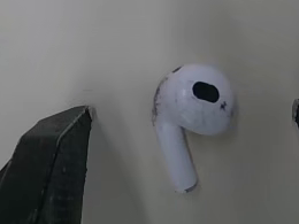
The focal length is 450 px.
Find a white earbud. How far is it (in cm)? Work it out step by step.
Position in the image: (190, 109)
Endpoints: (164, 158), (215, 68)
Apparent span = sqrt((215 - 164)^2 + (158 - 68)^2) = 103 px
Physical span: about 2.3 cm
Distance = focal length * physical span / apparent span = 450 * 2.3 / 103 = 10.0 cm
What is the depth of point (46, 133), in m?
0.079
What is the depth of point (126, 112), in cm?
10.0
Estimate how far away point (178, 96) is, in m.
0.096
